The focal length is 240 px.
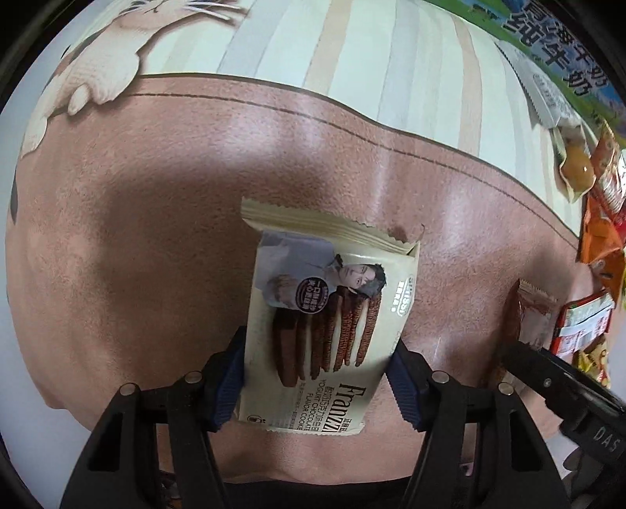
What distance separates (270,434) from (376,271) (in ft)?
0.569

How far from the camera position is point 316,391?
89mm

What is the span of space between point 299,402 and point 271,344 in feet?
0.108

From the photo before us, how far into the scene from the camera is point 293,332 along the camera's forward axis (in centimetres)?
8.1

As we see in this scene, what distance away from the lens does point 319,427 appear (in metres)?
0.095

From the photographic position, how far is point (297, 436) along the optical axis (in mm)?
168

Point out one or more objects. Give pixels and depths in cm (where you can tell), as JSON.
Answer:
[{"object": "cream Franzzi cookie packet", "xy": [324, 325], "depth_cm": 8.1}, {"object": "pink mat", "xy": [117, 234]}]

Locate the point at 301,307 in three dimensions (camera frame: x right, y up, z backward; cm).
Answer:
(-0.4, -1.3, -7.8)

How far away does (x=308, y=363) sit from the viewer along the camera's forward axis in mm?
85

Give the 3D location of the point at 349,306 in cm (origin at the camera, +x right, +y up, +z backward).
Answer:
(1.3, -1.3, -8.0)

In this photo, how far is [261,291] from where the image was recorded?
0.077 m

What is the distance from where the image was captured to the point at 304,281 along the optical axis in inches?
3.01

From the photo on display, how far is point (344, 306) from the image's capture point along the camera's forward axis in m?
0.080

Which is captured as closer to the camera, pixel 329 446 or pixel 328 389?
pixel 328 389

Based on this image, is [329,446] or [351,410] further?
[329,446]

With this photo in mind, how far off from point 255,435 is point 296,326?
0.154m
